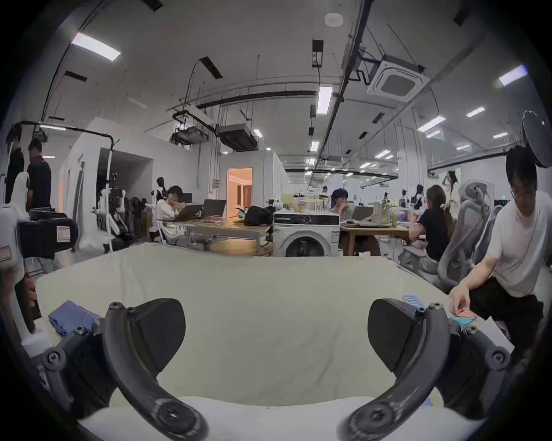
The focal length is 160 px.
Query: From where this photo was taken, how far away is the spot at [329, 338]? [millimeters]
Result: 353 mm
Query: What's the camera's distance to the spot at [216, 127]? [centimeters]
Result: 518.6 cm
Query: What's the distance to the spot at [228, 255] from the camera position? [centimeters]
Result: 110.1 cm
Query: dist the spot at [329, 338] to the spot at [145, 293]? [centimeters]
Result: 66.6 cm
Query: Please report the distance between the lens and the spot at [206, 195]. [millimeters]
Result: 5953 mm
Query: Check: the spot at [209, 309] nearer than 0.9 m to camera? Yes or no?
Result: yes
